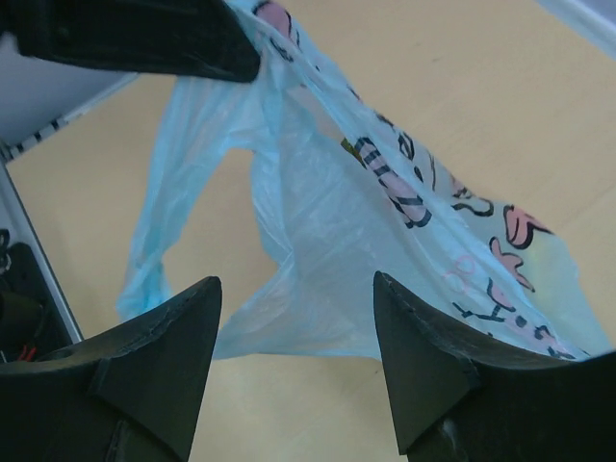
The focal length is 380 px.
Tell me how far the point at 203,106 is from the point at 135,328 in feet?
0.371

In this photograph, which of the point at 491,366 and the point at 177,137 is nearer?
the point at 491,366

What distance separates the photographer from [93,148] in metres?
0.521

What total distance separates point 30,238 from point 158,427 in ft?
1.621

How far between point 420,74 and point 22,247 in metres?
0.545

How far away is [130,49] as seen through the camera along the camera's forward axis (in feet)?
0.475

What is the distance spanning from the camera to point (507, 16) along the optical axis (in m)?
0.525

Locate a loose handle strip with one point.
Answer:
[155,236]

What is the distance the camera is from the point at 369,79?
0.508m

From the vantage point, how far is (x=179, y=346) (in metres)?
0.103

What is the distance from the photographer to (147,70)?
153 mm

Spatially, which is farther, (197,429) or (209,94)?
(197,429)

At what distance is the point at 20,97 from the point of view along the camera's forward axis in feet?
1.691

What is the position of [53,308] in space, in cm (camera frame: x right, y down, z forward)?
(-28.6, 8.6, 44.1)

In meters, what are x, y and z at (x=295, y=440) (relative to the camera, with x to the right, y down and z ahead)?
(-0.009, 0.198, 0.367)

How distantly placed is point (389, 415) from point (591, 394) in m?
0.365

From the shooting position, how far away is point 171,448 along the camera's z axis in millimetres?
98

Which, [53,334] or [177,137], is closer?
[177,137]
